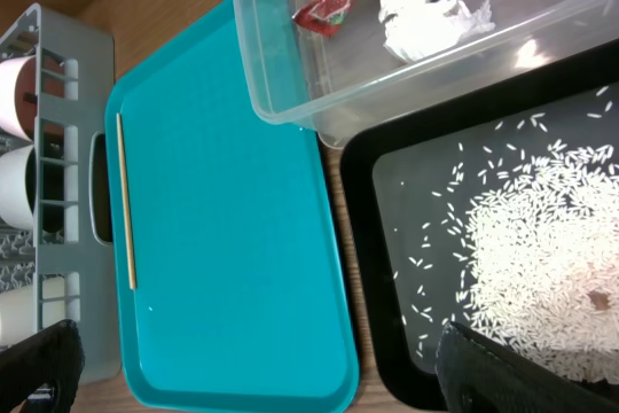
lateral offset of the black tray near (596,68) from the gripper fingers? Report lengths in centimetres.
right by 18.5 centimeters
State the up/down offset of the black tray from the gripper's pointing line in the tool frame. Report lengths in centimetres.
up by 5.5 centimeters
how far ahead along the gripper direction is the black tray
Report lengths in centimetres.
14.6 centimeters
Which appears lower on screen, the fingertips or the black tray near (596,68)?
the fingertips
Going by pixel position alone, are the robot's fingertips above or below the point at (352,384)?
above
